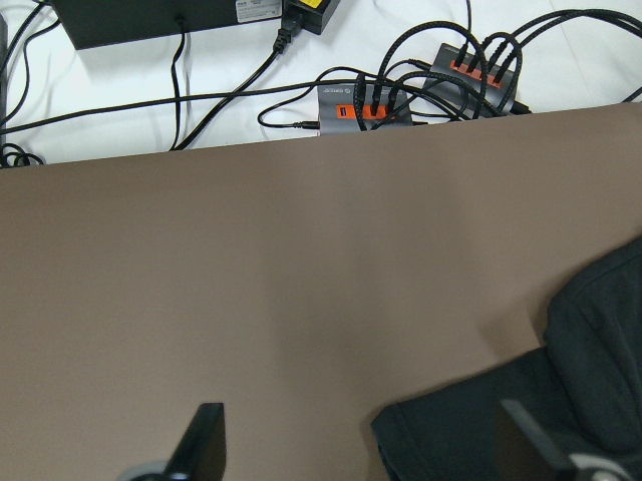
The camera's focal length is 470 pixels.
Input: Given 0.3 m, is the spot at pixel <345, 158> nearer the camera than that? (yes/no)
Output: No.
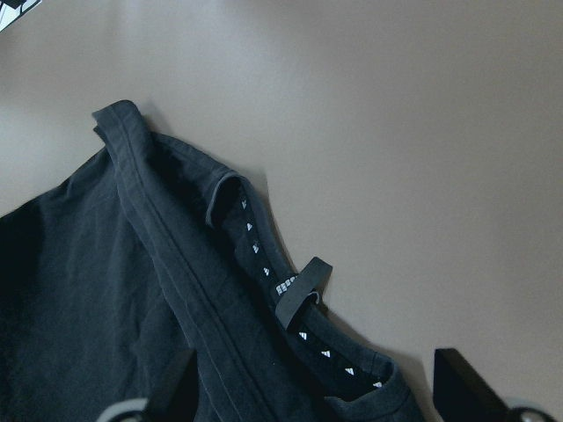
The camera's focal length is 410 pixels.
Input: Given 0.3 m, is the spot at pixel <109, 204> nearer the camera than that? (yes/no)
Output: No.
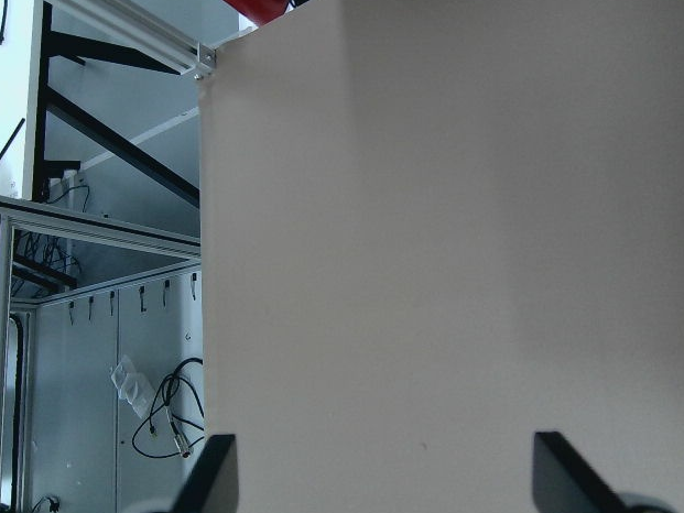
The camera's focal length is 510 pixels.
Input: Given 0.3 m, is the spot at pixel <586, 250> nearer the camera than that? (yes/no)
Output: No.
